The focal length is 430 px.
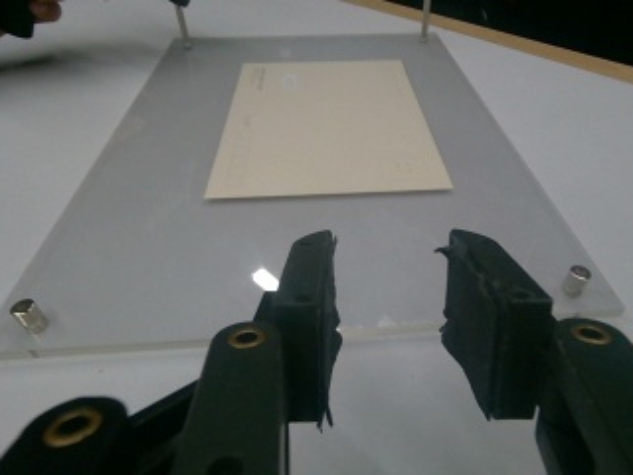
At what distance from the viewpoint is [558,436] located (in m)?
0.06

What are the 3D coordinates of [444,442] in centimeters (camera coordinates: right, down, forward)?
(4.1, 6.6, 13.4)

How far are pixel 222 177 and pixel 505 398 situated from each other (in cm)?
20.1

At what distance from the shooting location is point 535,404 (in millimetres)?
71

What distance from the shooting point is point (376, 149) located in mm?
263

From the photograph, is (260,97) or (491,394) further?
(260,97)

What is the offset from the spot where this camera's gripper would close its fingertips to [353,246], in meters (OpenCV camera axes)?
(-0.001, -0.004, 0.090)

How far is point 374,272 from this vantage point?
0.19 meters

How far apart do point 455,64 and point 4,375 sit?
1.206 feet

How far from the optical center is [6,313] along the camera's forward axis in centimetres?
18.1

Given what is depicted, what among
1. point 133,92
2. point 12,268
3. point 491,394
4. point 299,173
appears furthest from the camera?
point 133,92

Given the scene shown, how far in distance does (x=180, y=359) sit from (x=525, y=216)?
0.571ft

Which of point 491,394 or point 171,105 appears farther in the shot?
point 171,105

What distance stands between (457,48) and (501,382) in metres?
0.39

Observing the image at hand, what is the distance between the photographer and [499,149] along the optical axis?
26.1 centimetres

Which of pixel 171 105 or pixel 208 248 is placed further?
pixel 171 105

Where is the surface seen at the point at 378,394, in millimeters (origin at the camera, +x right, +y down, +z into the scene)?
(22, 54, 147)

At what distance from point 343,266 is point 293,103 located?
16.4cm

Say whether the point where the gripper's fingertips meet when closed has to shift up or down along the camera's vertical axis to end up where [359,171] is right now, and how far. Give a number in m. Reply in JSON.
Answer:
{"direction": "up", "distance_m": 0.047}

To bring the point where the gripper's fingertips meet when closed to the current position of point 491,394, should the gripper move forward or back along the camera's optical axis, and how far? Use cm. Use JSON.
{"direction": "back", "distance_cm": 3.8}

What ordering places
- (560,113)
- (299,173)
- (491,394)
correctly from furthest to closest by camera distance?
1. (560,113)
2. (299,173)
3. (491,394)

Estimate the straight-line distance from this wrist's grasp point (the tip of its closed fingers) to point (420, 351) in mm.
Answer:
62

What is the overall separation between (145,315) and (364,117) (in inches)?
7.58

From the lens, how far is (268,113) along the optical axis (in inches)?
11.77

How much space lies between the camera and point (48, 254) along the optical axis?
0.673 feet

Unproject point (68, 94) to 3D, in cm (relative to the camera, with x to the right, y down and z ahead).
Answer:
(-18.3, -10.7, 33.4)

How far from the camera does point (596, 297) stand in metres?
0.17
